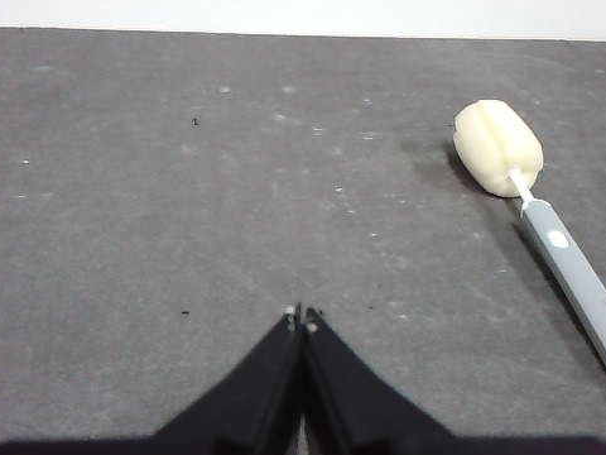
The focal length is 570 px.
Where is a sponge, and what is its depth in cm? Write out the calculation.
Position in the image: (495, 142)
Edges: (465, 107), (528, 186)
Size in the image = √((528 − 465)² + (186 − 107)²) = 101 px
True size ≈ 7.7 cm
Depth = focal length × true size ÷ size in the image = 570 × 7.7 ÷ 101 = 43.5 cm
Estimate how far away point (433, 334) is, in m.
0.299
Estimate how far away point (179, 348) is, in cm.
28.0
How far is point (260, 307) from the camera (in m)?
0.308
